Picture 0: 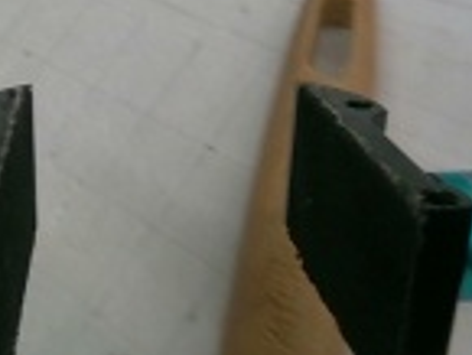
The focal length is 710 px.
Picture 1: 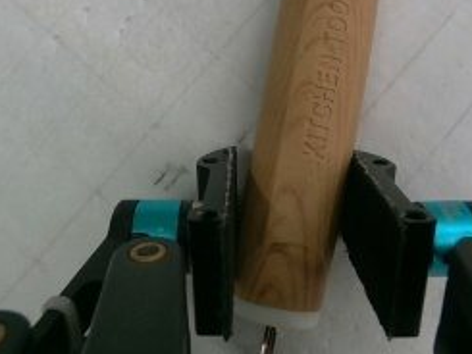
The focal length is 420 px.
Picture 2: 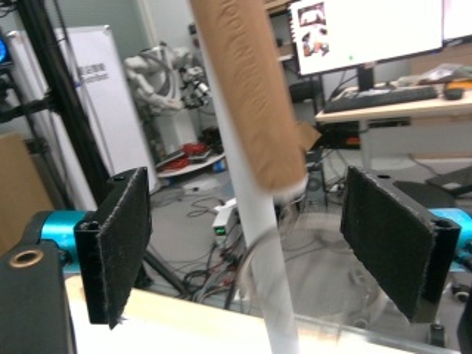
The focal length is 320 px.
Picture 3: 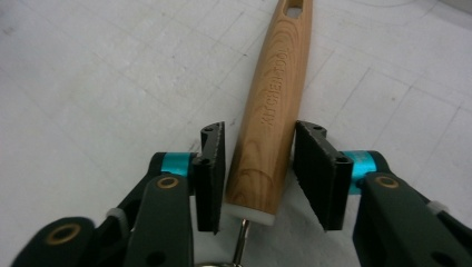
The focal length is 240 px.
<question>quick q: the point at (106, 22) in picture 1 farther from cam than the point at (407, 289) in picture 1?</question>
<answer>yes</answer>
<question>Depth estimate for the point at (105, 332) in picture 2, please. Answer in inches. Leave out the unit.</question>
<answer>19.3</answer>
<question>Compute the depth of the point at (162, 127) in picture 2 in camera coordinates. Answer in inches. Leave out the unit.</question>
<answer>113.6</answer>
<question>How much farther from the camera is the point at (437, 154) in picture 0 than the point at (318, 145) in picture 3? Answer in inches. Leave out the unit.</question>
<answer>3.4</answer>
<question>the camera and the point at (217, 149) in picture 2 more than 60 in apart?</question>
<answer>yes</answer>
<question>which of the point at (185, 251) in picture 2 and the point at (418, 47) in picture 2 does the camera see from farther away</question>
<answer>point at (185, 251) in picture 2</answer>
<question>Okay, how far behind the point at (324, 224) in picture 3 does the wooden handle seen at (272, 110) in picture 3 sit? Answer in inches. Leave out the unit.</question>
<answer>1.2</answer>
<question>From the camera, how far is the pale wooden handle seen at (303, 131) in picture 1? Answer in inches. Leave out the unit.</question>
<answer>3.8</answer>
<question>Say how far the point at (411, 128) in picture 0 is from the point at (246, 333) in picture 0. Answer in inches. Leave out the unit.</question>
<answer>2.3</answer>
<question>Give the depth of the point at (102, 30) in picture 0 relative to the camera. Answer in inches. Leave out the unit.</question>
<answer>7.8</answer>
